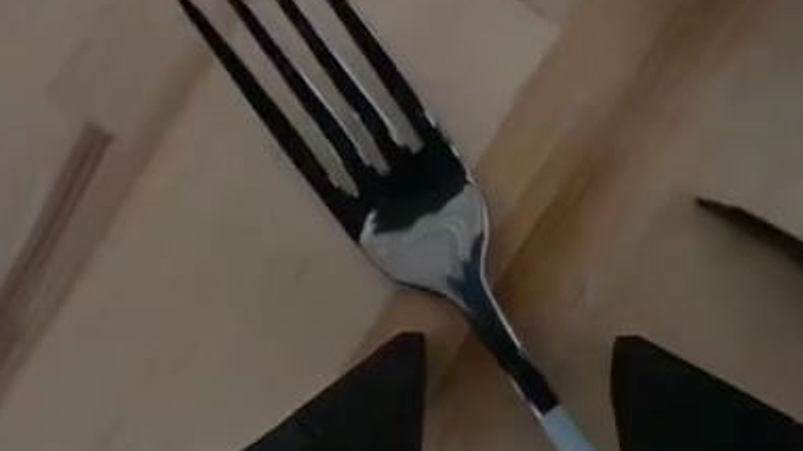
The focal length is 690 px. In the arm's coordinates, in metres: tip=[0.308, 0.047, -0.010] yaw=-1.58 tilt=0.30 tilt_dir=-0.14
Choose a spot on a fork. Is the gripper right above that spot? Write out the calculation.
Fork: pixel (409, 216)
Going straight down, the gripper lands at: (529, 371)
Error right in the picture ≈ -0.019 m
Error up in the picture ≈ 0.026 m
Picture right, in the arm's axes = (cos(yaw), sin(yaw)) = (cos(-1.58), sin(-1.58)) = (-0.009, -1.000)
Picture up, in the arm's axes = (-sin(yaw), cos(yaw)) = (1.000, -0.009)
Move = error right · picture right + error up · picture up = -0.019 · (-0.009, -1.000) + 0.026 · (1.000, -0.009) = (0.026, 0.019) m
New position = tip + move = (0.308, 0.047) + (0.026, 0.019) = (0.334, 0.066) m
Length of the move = √(0.026² + 0.019²) = 0.032 m
Lined up (within 0.02 m)? 0.032 ≥ 0.02, so no
